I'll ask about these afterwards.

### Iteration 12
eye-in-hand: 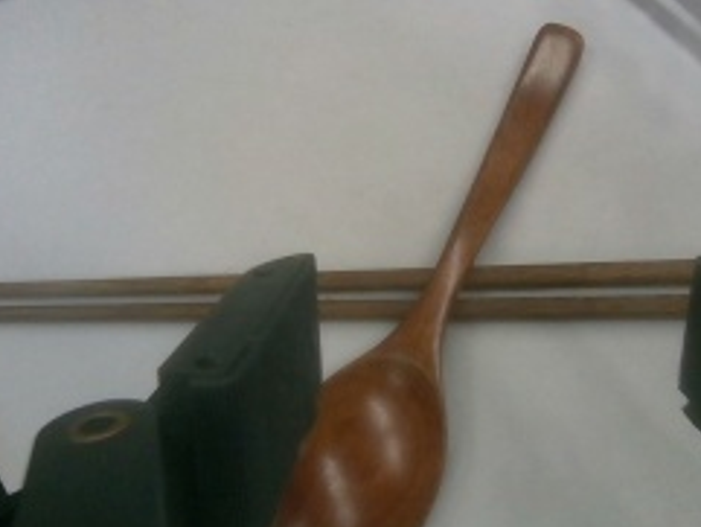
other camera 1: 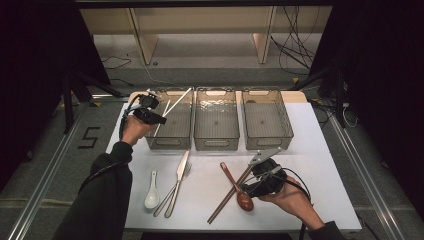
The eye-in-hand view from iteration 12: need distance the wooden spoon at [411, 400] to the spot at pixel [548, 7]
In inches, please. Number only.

5.5

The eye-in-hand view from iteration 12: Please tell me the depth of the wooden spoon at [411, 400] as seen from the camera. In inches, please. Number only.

6.2


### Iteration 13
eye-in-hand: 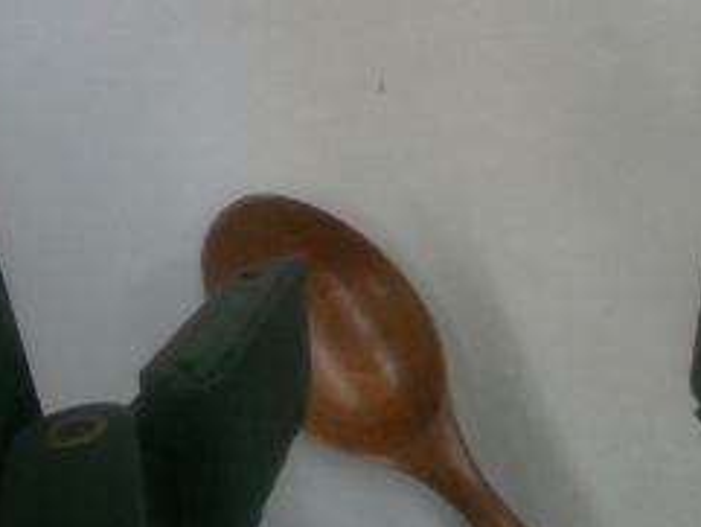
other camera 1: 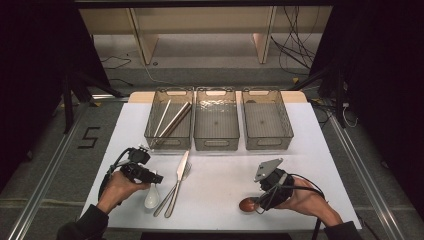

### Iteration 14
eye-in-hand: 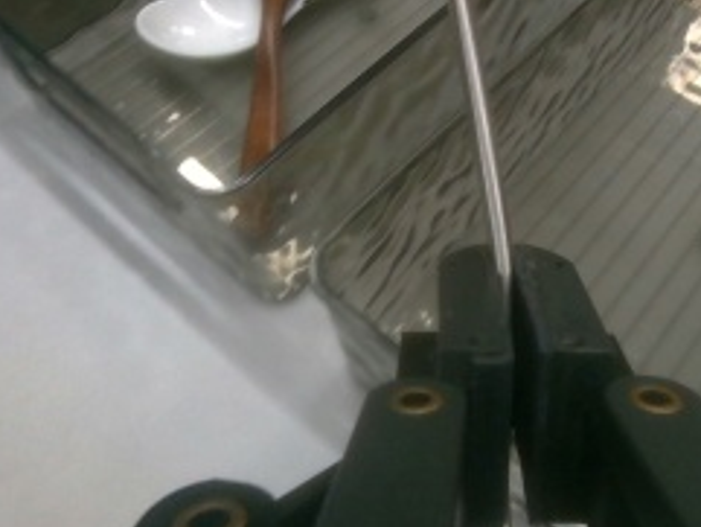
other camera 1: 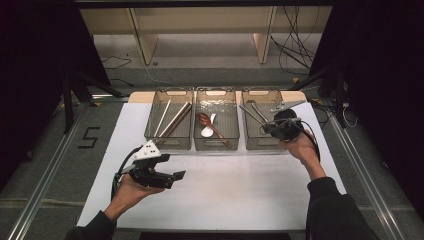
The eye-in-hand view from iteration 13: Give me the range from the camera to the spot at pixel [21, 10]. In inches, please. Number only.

7.0

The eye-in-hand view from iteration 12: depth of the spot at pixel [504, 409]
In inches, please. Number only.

6.6

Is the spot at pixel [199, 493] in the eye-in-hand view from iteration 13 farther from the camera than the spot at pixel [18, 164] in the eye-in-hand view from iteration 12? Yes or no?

no

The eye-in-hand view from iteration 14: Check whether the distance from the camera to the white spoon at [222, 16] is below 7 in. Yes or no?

no

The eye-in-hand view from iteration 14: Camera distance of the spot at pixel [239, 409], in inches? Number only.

8.6

